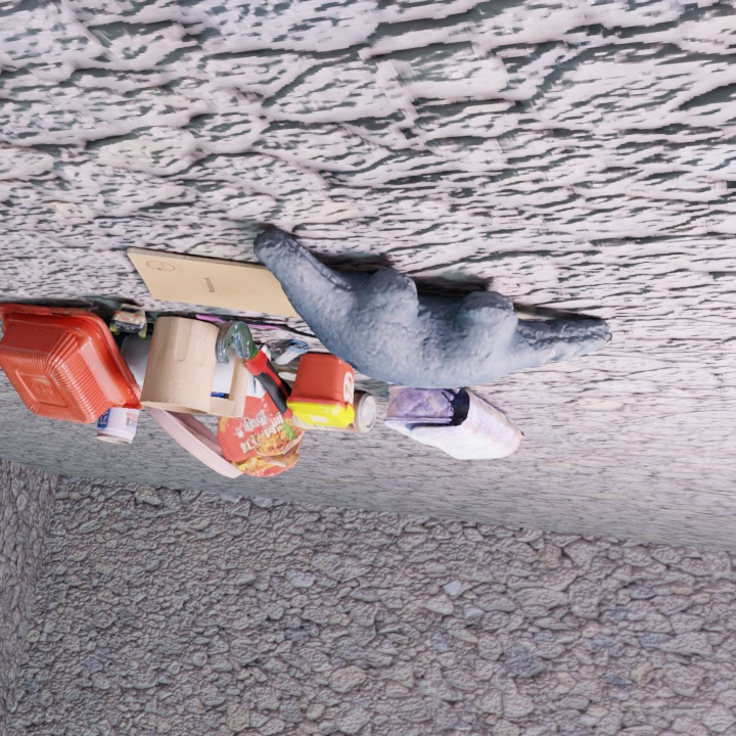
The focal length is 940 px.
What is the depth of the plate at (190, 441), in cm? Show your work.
Edges: (155, 407), (235, 477)
Actual span across the line of sight ≈ 17.0 cm
Apparent span = √((235 − 155)² + (477 − 407)²) = 106 px
Distance = focal length × actual span ÷ apparent span = 940 × 17.0 ÷ 106 = 150.8 cm
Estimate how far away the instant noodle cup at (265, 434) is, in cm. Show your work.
Edges: (245, 398), (296, 462)
Actual span across the line of sight ≈ 12.8 cm
Apparent span = √((296 − 245)² + (462 − 398)²) = 82 px
Distance = focal length × actual span ÷ apparent span = 940 × 12.8 ÷ 82 = 146.7 cm
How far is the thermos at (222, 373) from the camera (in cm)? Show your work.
Edges: (122, 354), (263, 390)
Actual span across the line of sight ≈ 18.7 cm
Apparent span = √((263 − 122)² + (390 − 354)²) = 146 px
Distance = focal length × actual span ÷ apparent span = 940 × 18.7 ÷ 146 = 120.4 cm
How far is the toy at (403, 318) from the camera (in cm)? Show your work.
Edges: (254, 244), (607, 343)
Actual span across the line of sight ≈ 33.6 cm
Apparent span = √((607 − 254)² + (343 − 244)²) = 367 px
Distance = focal length × actual span ÷ apparent span = 940 × 33.6 ÷ 367 = 86.1 cm
